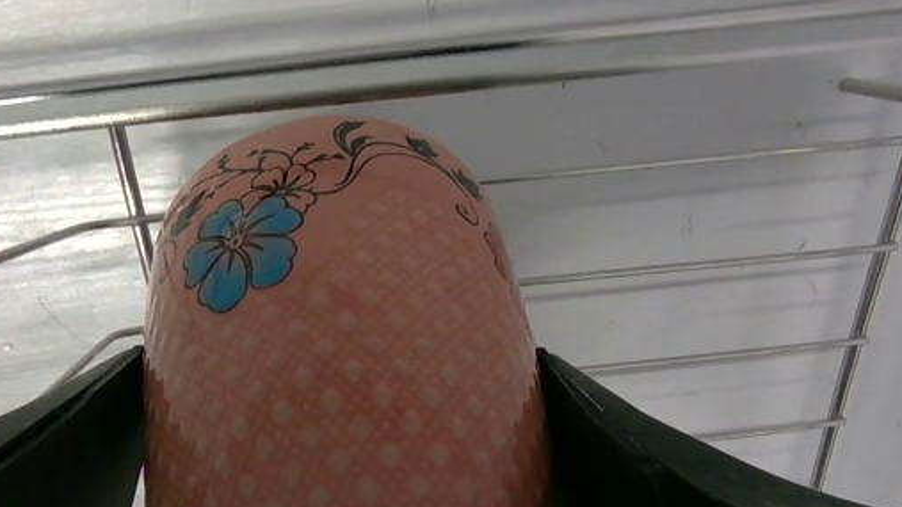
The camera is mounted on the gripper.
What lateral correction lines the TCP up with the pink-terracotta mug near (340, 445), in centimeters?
0.3 cm to the right.
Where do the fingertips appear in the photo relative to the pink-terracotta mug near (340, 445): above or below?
Above.
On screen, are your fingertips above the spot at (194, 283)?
No.
